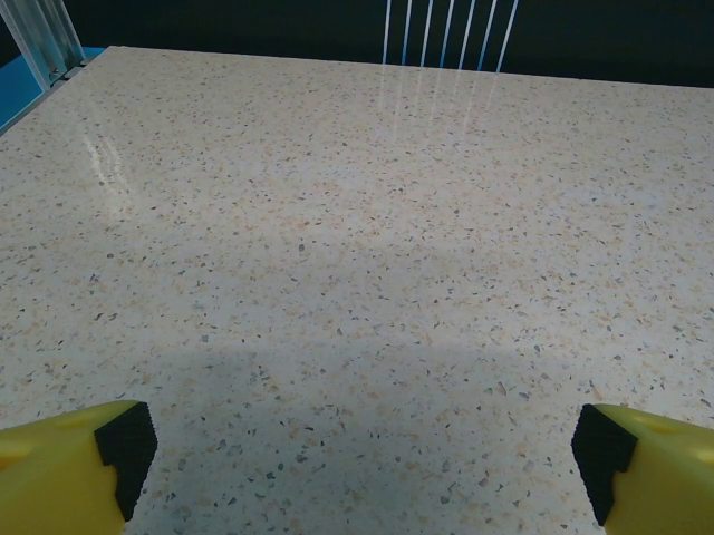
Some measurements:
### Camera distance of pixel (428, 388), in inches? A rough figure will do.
Roughly 7 inches.

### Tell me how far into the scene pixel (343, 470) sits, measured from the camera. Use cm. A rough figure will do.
That's 16 centimetres.

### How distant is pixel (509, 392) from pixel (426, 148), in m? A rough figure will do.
About 0.18 metres apart.

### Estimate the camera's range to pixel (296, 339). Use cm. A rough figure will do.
I'd estimate 20 centimetres.

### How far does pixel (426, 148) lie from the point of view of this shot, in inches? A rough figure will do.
About 12 inches from the camera.

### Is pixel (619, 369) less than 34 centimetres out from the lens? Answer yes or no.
Yes

